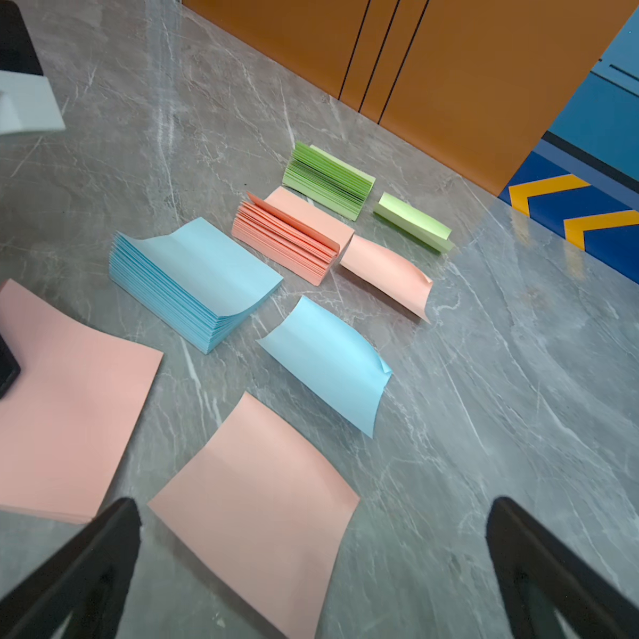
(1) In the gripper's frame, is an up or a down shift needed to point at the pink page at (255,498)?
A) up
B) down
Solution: B)
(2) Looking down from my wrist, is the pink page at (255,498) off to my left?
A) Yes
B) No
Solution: A)
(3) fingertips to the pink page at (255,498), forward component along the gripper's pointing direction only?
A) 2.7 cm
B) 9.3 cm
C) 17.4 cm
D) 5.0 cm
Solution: D)
